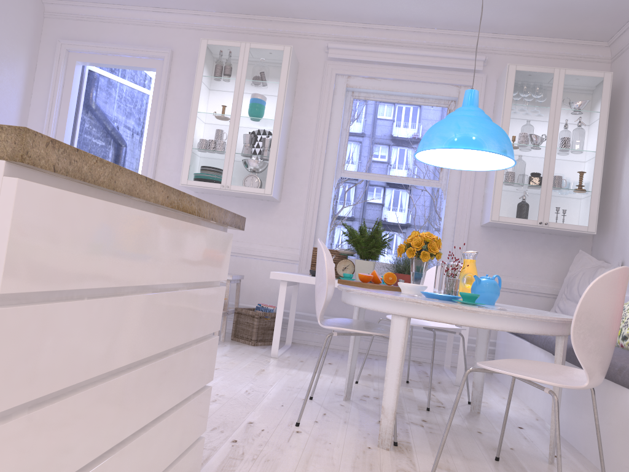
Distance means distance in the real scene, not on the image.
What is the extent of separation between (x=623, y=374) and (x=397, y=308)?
93cm

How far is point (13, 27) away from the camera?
4.99 metres

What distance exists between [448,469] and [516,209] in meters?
2.77

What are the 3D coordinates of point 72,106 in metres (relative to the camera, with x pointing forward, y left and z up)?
(5.41, 2.40, 1.29)

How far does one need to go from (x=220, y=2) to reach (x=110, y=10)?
1206 millimetres

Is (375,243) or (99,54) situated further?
(99,54)

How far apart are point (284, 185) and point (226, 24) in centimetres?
164

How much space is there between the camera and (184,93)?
5169mm

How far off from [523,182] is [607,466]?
8.42 ft

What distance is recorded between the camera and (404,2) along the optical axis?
4.47 meters

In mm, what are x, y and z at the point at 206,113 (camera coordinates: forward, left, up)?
(4719, 934, 1062)

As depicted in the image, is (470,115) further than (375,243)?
No

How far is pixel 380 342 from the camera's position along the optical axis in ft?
15.7

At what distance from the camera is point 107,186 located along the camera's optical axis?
91cm

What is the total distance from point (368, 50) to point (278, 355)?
9.15ft

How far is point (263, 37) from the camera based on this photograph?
5118mm

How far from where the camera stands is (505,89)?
14.6ft

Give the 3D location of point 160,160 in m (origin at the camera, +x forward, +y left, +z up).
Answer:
(5.16, 1.46, 0.71)

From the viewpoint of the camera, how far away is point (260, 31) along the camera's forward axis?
201 inches

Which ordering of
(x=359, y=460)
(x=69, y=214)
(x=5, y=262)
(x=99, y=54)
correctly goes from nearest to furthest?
(x=5, y=262)
(x=69, y=214)
(x=359, y=460)
(x=99, y=54)

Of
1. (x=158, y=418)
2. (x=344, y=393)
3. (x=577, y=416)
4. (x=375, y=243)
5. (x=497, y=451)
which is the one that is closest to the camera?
(x=158, y=418)

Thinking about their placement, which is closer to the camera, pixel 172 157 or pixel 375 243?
pixel 375 243

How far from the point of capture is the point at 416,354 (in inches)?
187
